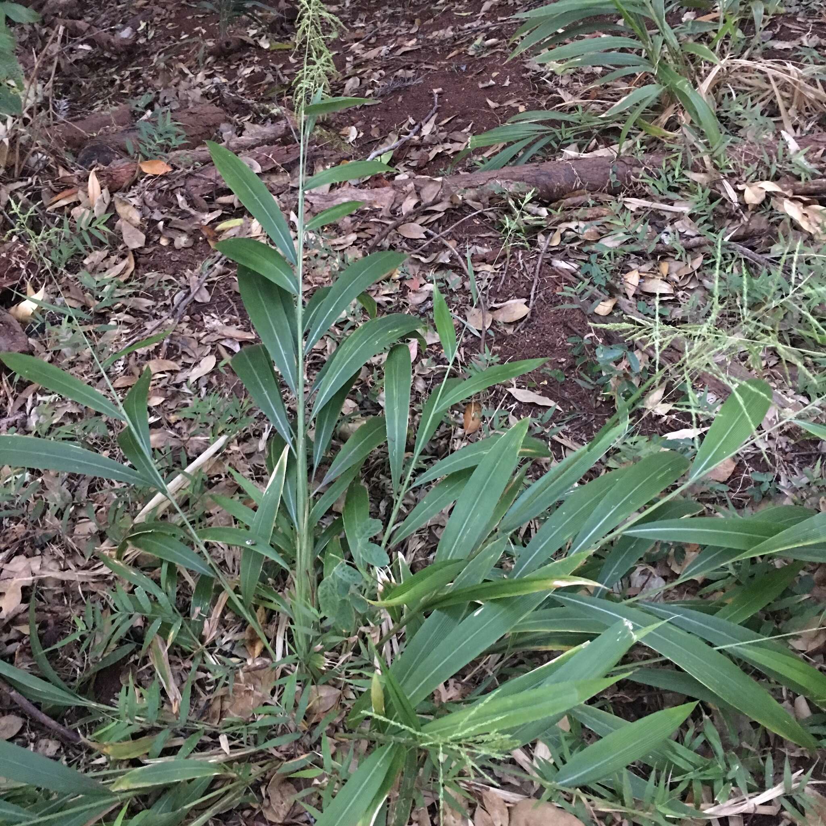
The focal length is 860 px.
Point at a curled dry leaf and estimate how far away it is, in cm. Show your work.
Pixel: (129, 224)
Opposite edges: (116, 196), (138, 249)
Size in the image = sqrt((138 - 116)^2 + (249 - 196)^2) = 57 px
True size ≈ 10.1 cm
Distance from the camera = focal length * true size / size in the image = 860 * 10.1 / 57 = 152.4 cm
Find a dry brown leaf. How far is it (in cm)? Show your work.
Pixel: (164, 672)
Opposite edges: (153, 637), (177, 713)
Size in the image = sqrt((177 - 153)^2 + (713 - 637)^2) = 80 px
True size ≈ 10.0 cm
Distance from the camera = focal length * true size / size in the image = 860 * 10.0 / 80 = 107.5 cm
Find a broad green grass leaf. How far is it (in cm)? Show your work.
Pixel: (699, 666)
Opposite edges: (556, 592), (816, 746)
Size in the image = sqrt((816 - 556)^2 + (746 - 592)^2) = 302 px
True size ≈ 33.6 cm
Distance from the camera = focal length * true size / size in the image = 860 * 33.6 / 302 = 95.7 cm
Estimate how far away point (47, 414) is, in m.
1.310
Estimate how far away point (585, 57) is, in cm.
157.8
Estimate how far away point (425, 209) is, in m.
1.513
